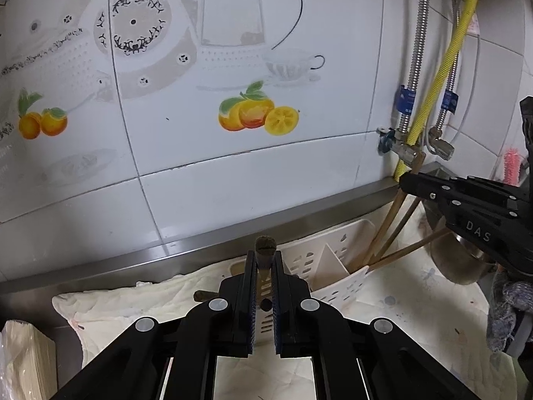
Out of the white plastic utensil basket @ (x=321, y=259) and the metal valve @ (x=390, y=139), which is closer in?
white plastic utensil basket
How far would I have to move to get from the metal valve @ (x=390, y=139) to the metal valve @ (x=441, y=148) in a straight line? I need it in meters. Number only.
0.133
